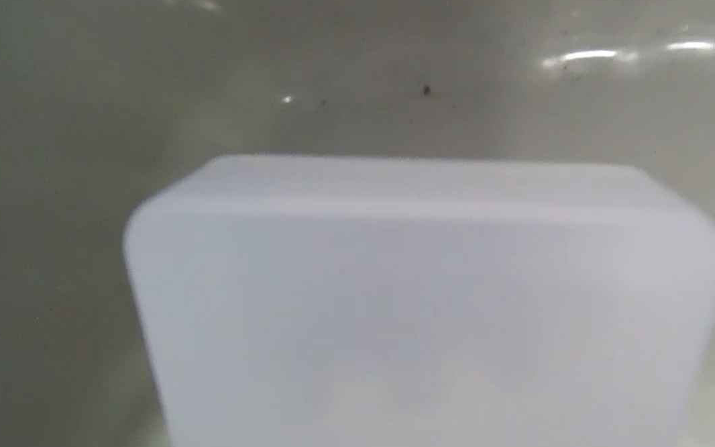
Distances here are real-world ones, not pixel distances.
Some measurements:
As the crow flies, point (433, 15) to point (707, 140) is 6 centimetres.
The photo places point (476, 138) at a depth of 9 centimetres.
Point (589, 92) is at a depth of 8 centimetres.
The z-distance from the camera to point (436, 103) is 9 centimetres.
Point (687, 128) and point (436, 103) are 5 centimetres apart.
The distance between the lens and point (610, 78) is 8 centimetres.
